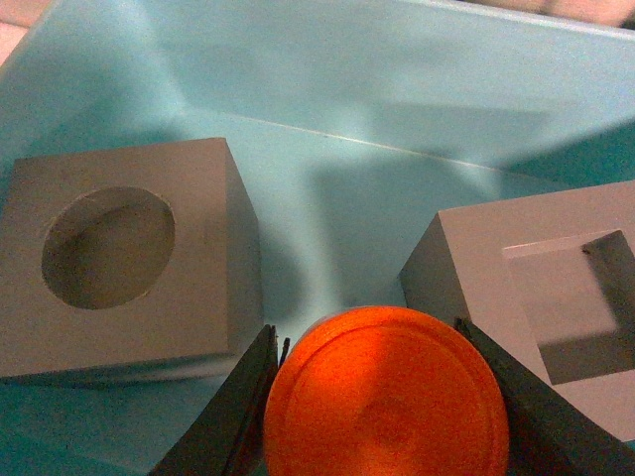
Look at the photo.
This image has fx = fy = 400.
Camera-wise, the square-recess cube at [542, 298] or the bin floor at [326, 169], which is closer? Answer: square-recess cube
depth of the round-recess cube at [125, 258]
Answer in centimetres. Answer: 15.5
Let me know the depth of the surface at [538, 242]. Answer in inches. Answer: 5.9
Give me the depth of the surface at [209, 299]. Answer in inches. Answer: 5.5
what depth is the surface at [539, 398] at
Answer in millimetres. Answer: 71
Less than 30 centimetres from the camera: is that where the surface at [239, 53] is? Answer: yep
